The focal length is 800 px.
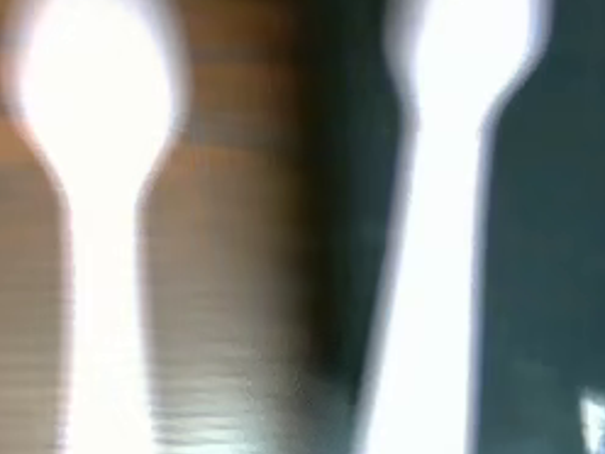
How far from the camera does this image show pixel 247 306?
19.2 centimetres

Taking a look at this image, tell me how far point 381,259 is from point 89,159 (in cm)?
7.3

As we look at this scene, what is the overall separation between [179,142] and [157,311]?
0.041 m

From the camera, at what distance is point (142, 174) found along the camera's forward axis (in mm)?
181

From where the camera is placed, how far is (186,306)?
0.621 ft

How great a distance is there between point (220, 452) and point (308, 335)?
0.038 m

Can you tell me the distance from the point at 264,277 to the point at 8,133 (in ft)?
0.224

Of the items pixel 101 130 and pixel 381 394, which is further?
pixel 381 394

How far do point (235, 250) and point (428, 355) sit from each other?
5.4 centimetres

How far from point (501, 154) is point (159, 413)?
102 millimetres

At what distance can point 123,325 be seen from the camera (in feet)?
0.614

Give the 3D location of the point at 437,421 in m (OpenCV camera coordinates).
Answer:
(0.034, 0.049, 0.202)

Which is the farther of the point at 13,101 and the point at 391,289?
the point at 391,289

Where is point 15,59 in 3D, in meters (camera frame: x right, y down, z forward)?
(-0.064, -0.037, 0.174)

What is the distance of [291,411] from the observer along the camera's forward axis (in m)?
0.198

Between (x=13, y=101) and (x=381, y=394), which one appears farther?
(x=381, y=394)

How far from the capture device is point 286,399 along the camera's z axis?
0.197 m

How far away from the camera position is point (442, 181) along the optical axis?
0.630 feet

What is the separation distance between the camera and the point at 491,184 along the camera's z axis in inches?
7.63

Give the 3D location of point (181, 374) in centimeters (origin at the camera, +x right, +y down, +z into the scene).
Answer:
(-3.0, 3.7, 19.2)

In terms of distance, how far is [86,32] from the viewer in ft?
0.567
